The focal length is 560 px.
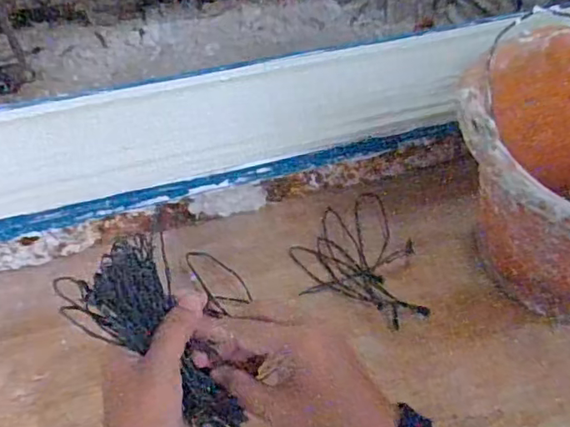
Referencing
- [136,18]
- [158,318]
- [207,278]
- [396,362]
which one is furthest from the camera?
[136,18]

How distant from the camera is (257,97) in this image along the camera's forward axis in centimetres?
62.0

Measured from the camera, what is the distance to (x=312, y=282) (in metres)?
0.50

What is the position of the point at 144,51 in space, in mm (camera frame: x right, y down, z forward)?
(-592, -683, 2378)

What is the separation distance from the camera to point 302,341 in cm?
45.4

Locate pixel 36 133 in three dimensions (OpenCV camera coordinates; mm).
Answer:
(-250, -81, 566)

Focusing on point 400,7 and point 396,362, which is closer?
point 396,362

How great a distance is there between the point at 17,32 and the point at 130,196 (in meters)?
1.98

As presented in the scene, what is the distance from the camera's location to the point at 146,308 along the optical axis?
0.34 metres

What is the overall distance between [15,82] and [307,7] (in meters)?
1.27

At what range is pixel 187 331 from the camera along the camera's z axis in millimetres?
349

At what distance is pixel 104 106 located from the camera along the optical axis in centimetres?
58.6

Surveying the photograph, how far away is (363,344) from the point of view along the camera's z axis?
0.46 meters

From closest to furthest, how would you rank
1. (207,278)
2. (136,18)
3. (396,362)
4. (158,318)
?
(158,318) < (396,362) < (207,278) < (136,18)

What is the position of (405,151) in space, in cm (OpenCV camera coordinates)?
(12.2, -6.3, 57.2)

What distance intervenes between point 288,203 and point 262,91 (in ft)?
0.44

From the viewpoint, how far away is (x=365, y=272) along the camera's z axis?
50.4cm

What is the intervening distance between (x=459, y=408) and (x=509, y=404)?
0.126ft

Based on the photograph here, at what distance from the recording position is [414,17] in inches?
96.46

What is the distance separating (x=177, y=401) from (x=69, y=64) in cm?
219.9

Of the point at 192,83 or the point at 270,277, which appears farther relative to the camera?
the point at 192,83

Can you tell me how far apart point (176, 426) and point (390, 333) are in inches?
7.94

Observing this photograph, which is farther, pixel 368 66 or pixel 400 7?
pixel 400 7
